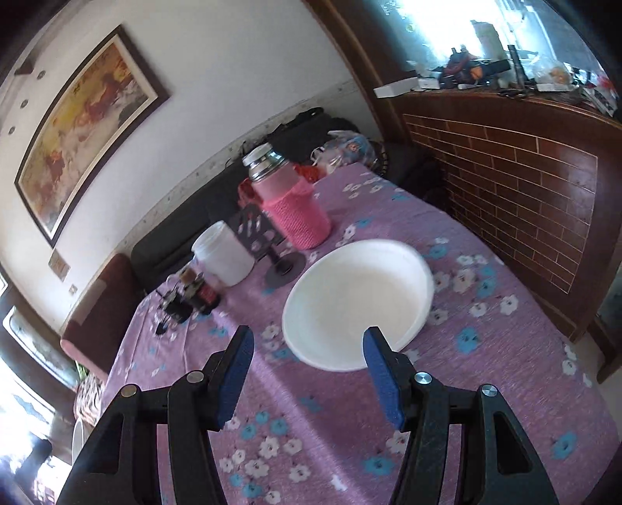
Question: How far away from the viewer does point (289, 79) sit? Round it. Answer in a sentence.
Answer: The depth at point (289, 79) is 127 cm.

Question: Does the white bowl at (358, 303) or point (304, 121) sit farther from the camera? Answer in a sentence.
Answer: Of the white bowl at (358, 303) and point (304, 121), the camera is farther from point (304, 121).

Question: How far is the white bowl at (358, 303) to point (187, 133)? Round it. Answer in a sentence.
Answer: Taking depth into account, the white bowl at (358, 303) and point (187, 133) are 170 cm apart.

